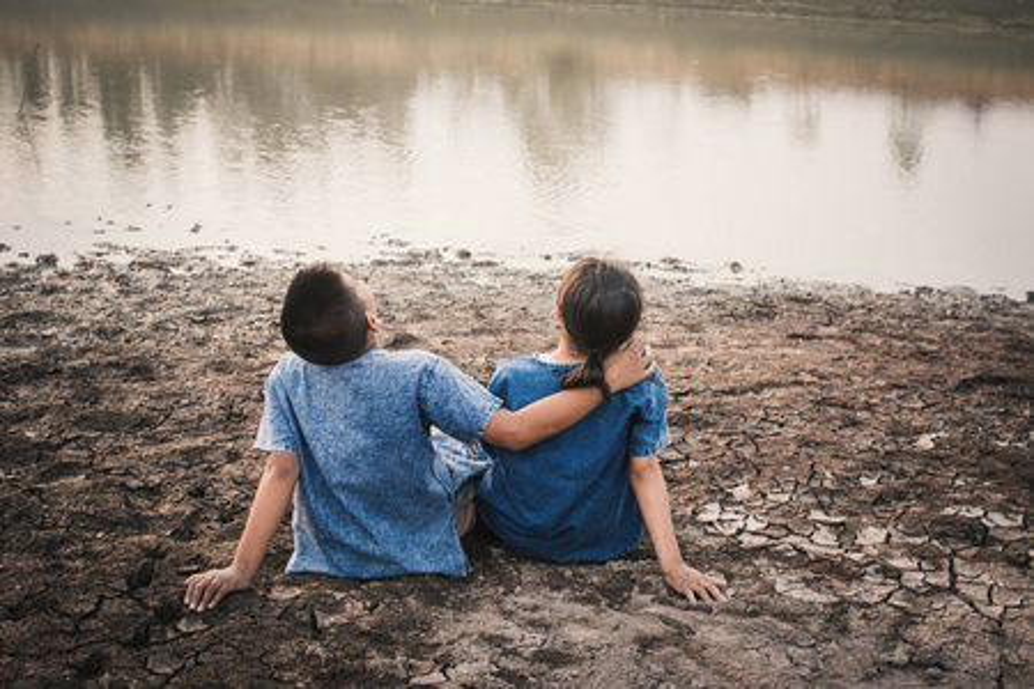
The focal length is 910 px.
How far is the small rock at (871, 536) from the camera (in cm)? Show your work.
Endpoints: (856, 533), (887, 539)
Actual size ≈ 9.8 cm
Apparent size = sqrt((887 - 856)^2 + (539 - 533)^2) = 32 px
Depth = focal length * actual size / apparent size = 910 * 9.8 / 32 = 278.7 cm
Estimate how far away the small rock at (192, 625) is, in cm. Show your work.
Endpoints: (176, 629), (207, 623)
Actual size ≈ 7.7 cm
Apparent size = sqrt((207 - 176)^2 + (629 - 623)^2) = 32 px
Depth = focal length * actual size / apparent size = 910 * 7.7 / 32 = 219.0 cm
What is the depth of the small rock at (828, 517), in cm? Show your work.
Endpoints: (808, 513), (845, 522)
Actual size ≈ 12.8 cm
Apparent size = sqrt((845 - 808)^2 + (522 - 513)^2) = 38 px
Depth = focal length * actual size / apparent size = 910 * 12.8 / 38 = 306.5 cm
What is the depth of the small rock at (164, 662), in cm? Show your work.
Endpoints: (146, 660), (184, 663)
Actual size ≈ 8.8 cm
Apparent size = sqrt((184 - 146)^2 + (663 - 660)^2) = 38 px
Depth = focal length * actual size / apparent size = 910 * 8.8 / 38 = 210.7 cm
